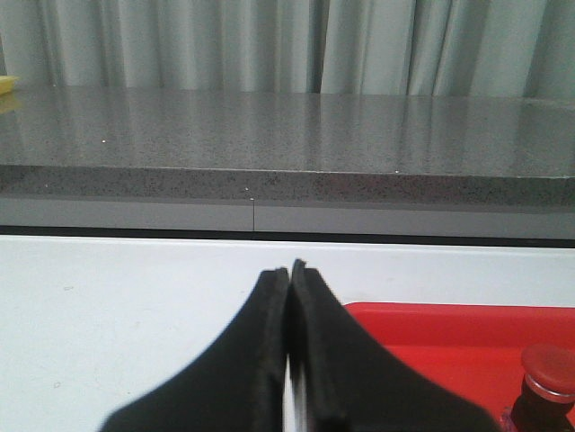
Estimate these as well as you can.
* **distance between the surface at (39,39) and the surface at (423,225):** 1.052 meters
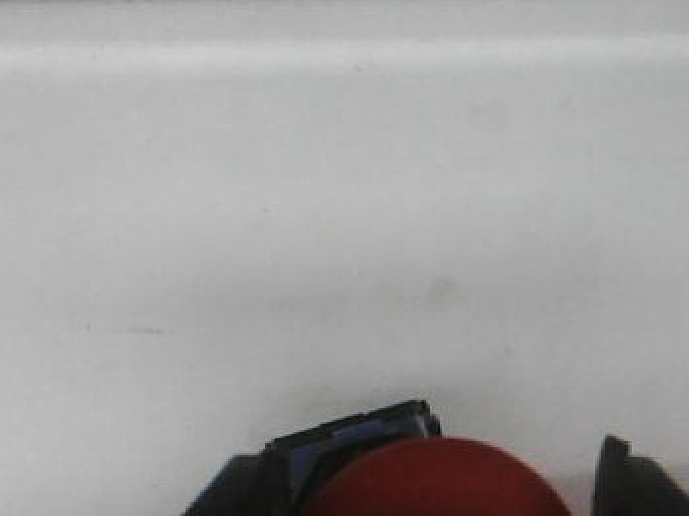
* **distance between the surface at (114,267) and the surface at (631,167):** 0.150 meters
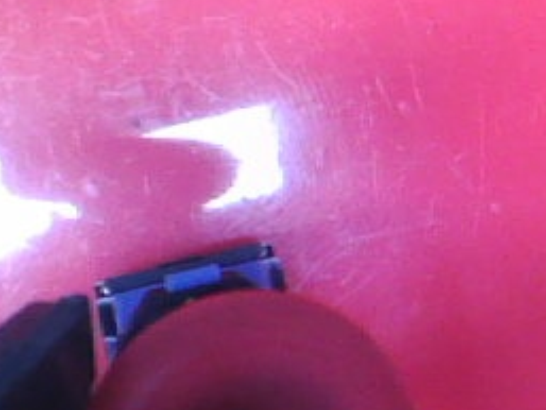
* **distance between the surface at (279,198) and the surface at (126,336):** 0.039 meters
